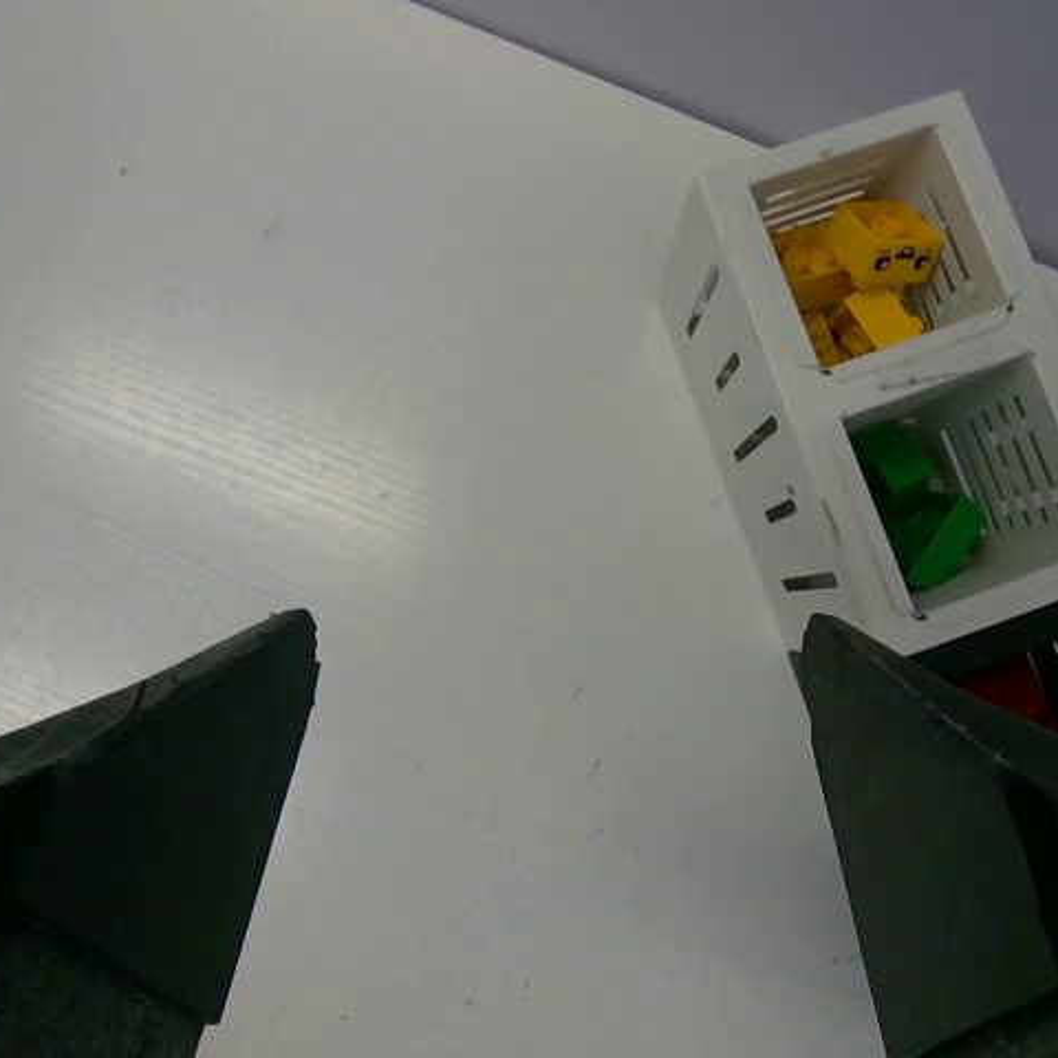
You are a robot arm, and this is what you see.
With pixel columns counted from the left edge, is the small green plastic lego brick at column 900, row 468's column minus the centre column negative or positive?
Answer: positive
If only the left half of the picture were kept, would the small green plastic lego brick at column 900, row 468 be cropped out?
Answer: yes
